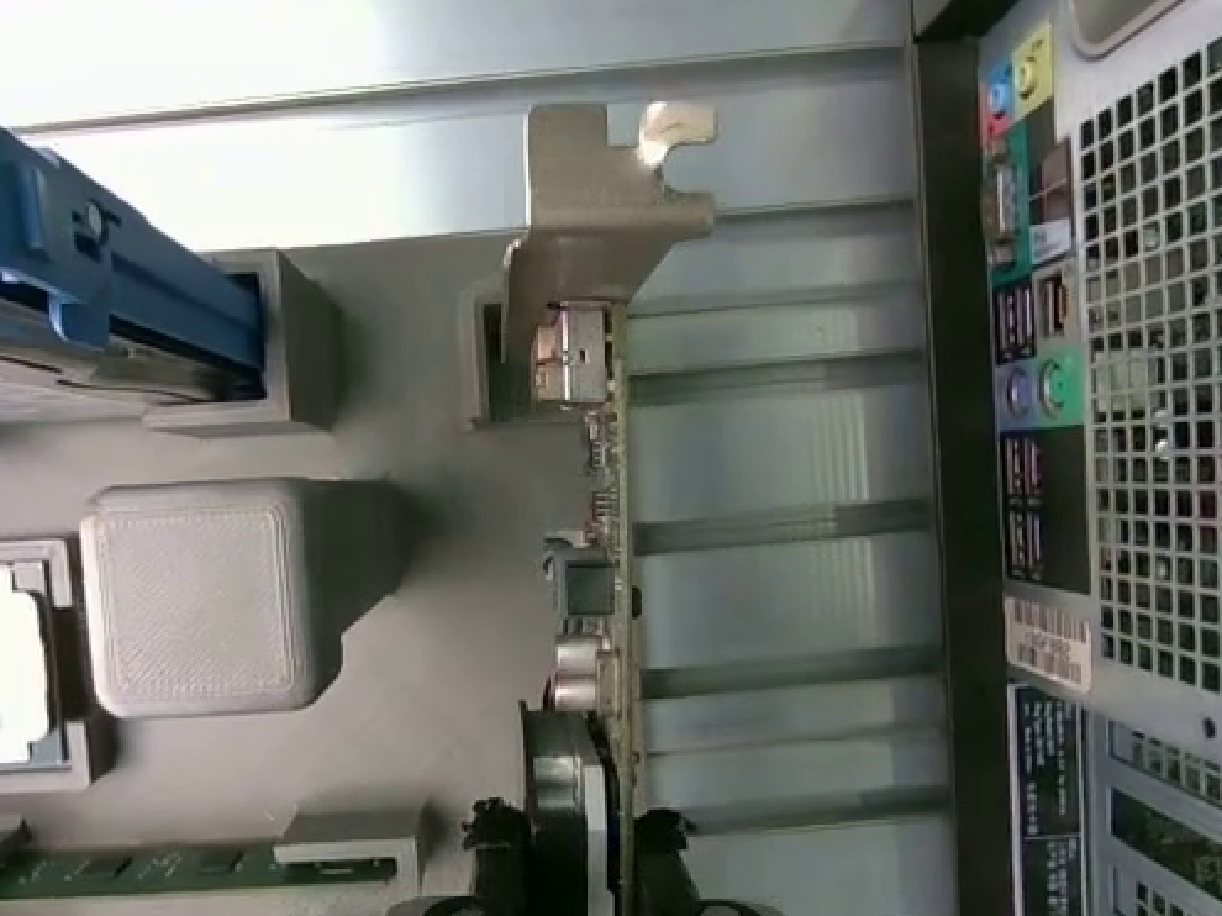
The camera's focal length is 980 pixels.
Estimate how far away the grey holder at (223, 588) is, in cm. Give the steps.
True span ≈ 2.8 cm
Opposite edges: (239, 483), (252, 713)
Apparent span = √((252 − 239)² + (713 − 483)²) = 230 px
Depth = focal length × true span ÷ apparent span = 980 × 2.8 ÷ 230 = 11.9 cm
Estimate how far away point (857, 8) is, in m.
0.247
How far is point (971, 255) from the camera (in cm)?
23.8
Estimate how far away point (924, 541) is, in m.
0.259
